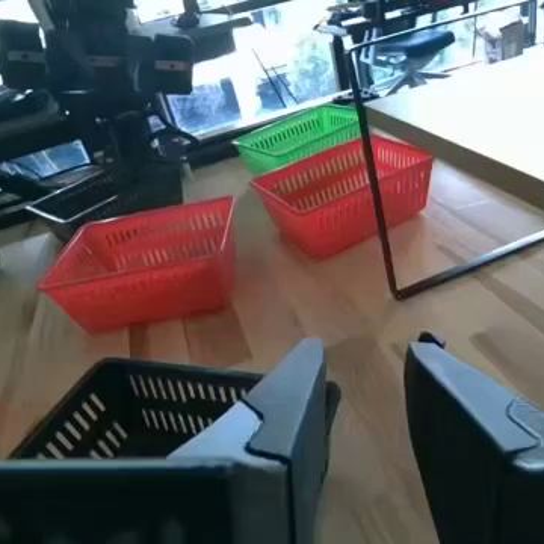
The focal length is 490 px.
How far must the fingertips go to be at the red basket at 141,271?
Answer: The gap is 31.7 cm.
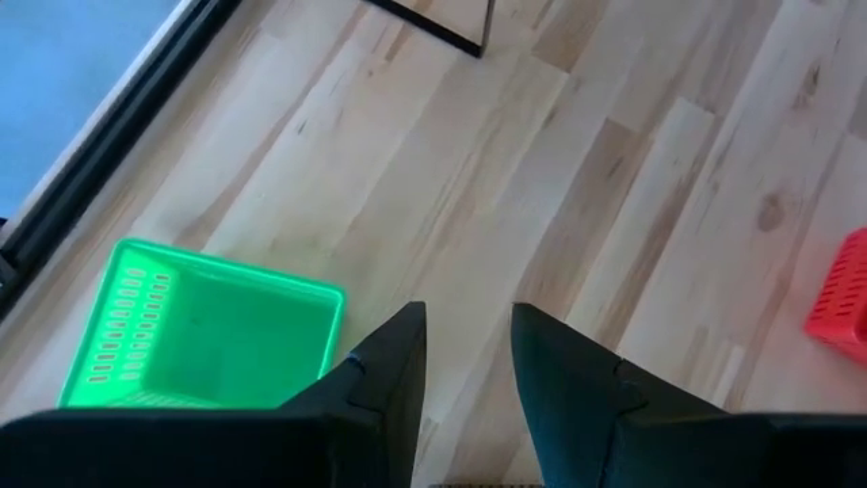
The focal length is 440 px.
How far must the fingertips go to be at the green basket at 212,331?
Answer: The gap is 28.0 cm.
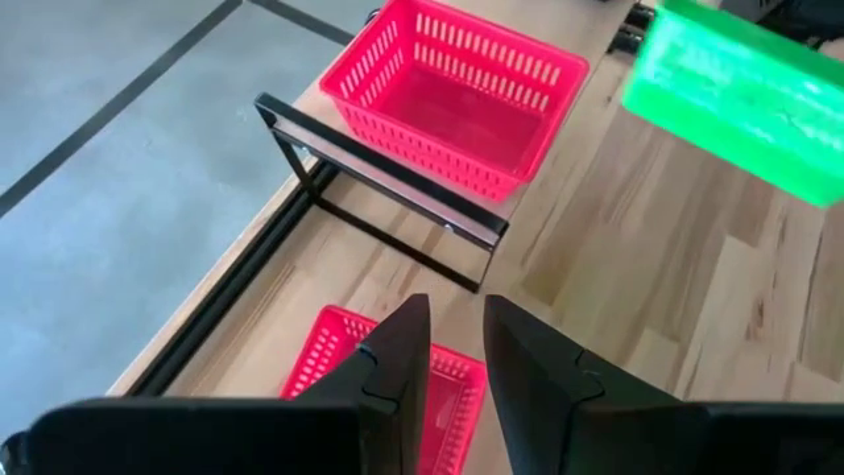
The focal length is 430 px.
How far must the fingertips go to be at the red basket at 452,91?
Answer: The gap is 28.4 cm.
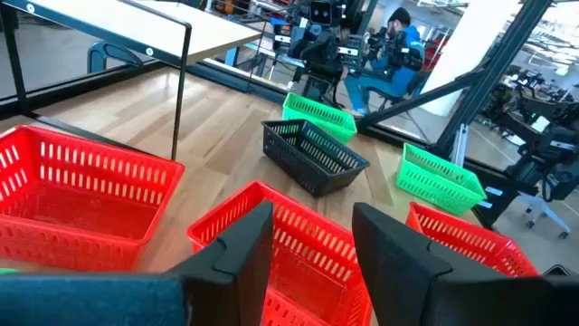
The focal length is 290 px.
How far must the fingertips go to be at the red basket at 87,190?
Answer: The gap is 29.1 cm.
